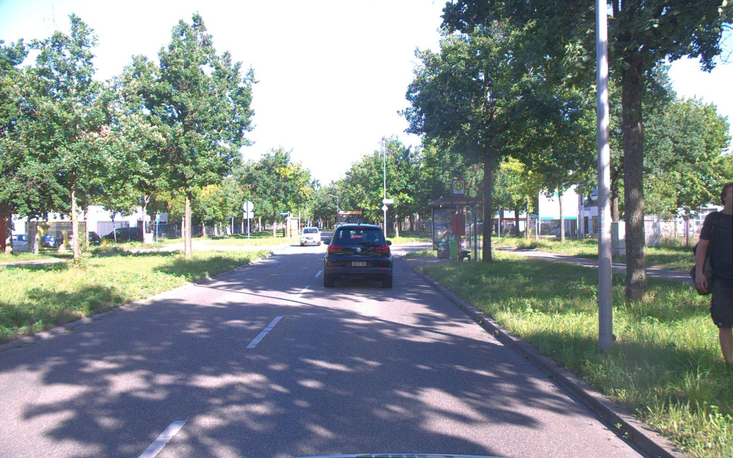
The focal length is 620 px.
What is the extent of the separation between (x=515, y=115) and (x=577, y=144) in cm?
230

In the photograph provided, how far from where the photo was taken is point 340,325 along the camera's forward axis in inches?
388

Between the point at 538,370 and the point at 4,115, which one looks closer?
the point at 538,370

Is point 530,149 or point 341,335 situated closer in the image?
point 341,335

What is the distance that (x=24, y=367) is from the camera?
7.42 meters

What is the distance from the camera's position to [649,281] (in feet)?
34.0

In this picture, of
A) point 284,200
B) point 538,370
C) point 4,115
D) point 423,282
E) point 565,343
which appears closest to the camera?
point 538,370

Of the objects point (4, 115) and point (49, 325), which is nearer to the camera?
point (49, 325)

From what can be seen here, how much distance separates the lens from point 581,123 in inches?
815

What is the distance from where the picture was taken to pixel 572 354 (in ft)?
22.3

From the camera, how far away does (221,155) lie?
29138mm

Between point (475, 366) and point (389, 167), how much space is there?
174 ft

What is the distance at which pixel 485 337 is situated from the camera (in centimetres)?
894

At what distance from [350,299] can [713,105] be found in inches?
1772

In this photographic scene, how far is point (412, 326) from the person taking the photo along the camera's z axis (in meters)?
9.83

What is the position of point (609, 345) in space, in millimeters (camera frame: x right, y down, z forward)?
(2637, 1274, 6868)

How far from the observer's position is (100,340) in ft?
30.0

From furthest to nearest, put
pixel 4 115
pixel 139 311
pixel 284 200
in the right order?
1. pixel 284 200
2. pixel 4 115
3. pixel 139 311

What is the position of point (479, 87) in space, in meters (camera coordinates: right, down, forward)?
(4.25, -5.18, 24.39)

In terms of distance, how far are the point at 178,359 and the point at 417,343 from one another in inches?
121

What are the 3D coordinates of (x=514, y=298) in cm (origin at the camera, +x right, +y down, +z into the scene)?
(263, 129, 1147)

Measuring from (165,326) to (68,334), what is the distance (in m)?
1.46

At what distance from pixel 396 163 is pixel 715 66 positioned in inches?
1922
